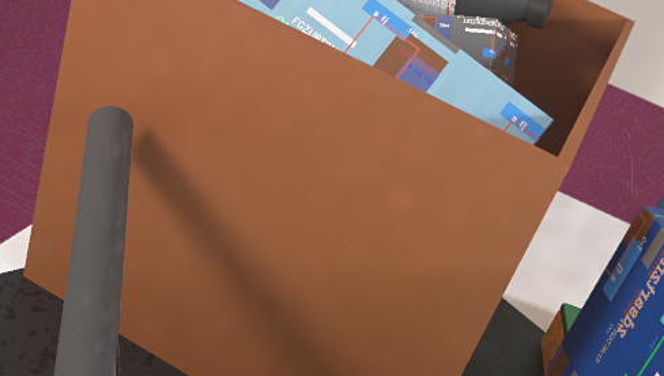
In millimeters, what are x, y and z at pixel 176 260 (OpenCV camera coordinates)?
(-85, 40, 447)

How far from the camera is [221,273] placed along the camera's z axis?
1.432 ft

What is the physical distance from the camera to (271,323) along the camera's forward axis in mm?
434

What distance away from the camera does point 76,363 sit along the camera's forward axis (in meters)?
0.304

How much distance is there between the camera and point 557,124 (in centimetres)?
70.8

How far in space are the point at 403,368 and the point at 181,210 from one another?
144 mm

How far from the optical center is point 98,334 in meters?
0.314

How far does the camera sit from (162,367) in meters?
0.474

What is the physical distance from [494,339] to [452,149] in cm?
28.1

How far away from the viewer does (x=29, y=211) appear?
2045 millimetres

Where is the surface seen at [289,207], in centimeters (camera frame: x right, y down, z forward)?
(-2.1, 1.0, 40.3)

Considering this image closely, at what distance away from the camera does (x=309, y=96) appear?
1.231 ft

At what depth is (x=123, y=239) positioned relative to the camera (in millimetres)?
359

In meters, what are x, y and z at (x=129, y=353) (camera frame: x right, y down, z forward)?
(-0.117, 0.096, 0.475)
